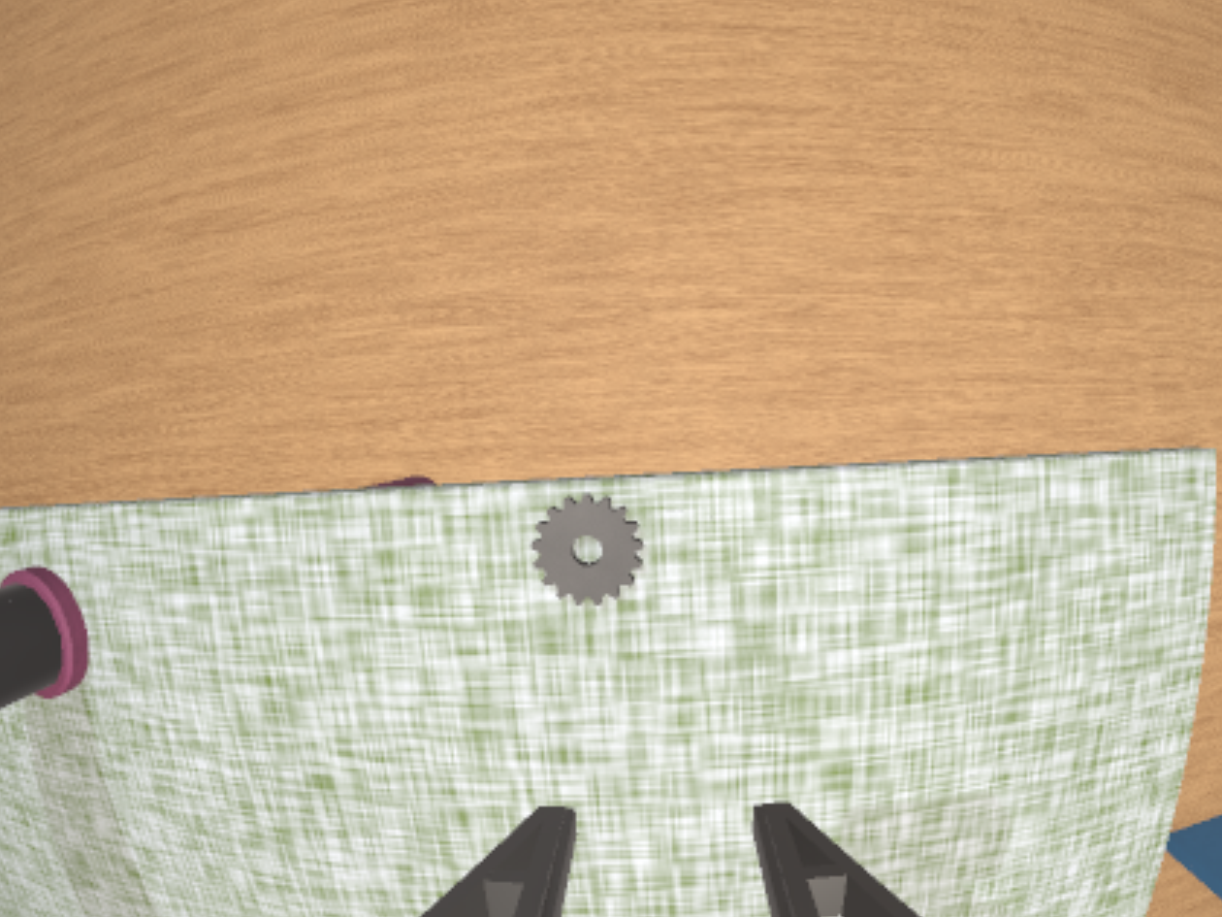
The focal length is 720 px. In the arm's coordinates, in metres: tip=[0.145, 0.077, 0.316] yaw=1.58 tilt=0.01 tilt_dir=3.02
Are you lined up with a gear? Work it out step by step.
Gear: pixel (574, 569)
Where the gripper would land: (659, 557)
Gap right in the picture ≈ -0.041 m
Gap up in the picture ≈ -0.004 m
Picture right, in the arm's axes = (cos(yaw), sin(yaw)) = (cos(1.58), sin(1.58)) = (-0.009, 1.000)
Picture up, in the arm's axes = (-sin(yaw), cos(yaw)) = (-1.000, -0.009)
Move = gap right × picture right + gap up × picture up = -0.041 × (-0.009, 1.000) + (-0.004) × (-1.000, -0.009) = (0.004, -0.041) m
Goal = tip + move = (0.145, 0.077) + (0.004, -0.041) = (0.149, 0.036) m
Distance to move = √(0.004² + (-0.041)²) = 0.041 m
Lined up (within 0.02 m)? 0.041 ≥ 0.02, so no
